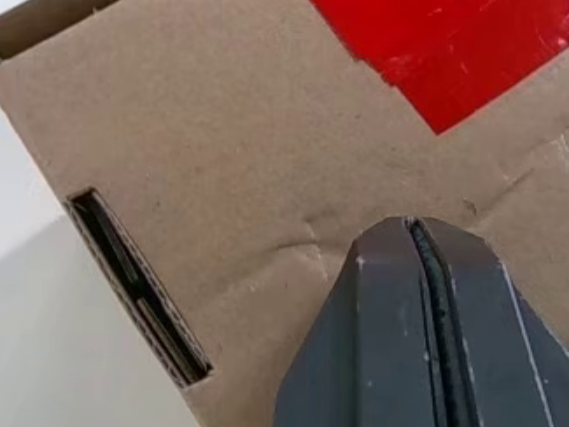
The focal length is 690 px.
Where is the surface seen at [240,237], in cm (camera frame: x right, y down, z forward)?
(-0.6, 0.3, 10.5)

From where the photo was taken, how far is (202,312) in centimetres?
10.1

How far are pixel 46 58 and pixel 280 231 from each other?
0.159ft

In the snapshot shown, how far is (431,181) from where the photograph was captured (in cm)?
10.6

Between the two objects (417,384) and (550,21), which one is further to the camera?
(550,21)

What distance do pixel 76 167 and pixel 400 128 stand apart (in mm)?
51

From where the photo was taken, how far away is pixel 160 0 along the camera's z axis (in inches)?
4.62

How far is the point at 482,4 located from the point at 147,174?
0.06 m

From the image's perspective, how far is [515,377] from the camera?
6.1 cm

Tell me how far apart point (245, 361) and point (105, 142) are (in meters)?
0.04

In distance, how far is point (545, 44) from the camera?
4.46 inches

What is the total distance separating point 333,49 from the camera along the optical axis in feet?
0.37

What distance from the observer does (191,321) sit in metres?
0.10

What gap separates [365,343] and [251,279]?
4.1 cm

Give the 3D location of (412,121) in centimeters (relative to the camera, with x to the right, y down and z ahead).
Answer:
(2.1, -1.5, 11.0)

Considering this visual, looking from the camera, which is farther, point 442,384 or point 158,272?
point 158,272

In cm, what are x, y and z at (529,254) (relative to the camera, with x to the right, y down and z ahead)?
(3.7, 0.6, 10.2)

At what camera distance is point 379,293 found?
0.227 feet

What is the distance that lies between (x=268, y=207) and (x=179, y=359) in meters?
0.03

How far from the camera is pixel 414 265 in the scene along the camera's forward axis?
0.07 m

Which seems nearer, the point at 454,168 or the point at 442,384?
the point at 442,384
